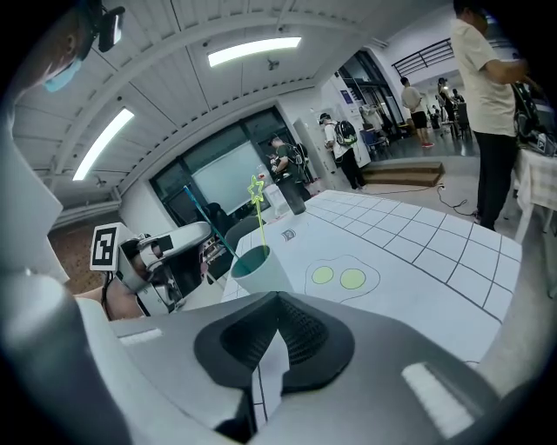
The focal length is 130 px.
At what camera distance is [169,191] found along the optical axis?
2656 mm

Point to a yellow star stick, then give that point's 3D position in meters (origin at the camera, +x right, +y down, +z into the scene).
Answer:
(258, 199), at (-0.033, -0.044, 0.213)

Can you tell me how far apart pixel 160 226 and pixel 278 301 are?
366.7 centimetres

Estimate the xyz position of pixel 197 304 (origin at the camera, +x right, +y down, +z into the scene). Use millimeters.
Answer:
(-1418, 1361, 1877)

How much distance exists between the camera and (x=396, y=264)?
0.180 metres

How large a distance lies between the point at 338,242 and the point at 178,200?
3.649 m

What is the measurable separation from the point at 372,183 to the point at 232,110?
3339mm

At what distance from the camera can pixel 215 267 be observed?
1.409m

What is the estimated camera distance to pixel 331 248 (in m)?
0.315

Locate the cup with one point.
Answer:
(258, 268)

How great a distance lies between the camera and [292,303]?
8.5 centimetres

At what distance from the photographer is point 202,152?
2649mm

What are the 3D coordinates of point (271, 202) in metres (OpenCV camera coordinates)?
(-0.141, -0.497, 2.662)

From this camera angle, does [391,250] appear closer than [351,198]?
Yes

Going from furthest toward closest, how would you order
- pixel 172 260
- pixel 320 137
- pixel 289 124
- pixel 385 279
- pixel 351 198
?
pixel 289 124, pixel 320 137, pixel 351 198, pixel 385 279, pixel 172 260

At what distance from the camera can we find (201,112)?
1.945m

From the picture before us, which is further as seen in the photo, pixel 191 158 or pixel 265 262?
pixel 191 158

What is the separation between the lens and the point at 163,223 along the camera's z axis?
8.202ft

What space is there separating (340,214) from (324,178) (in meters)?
2.752
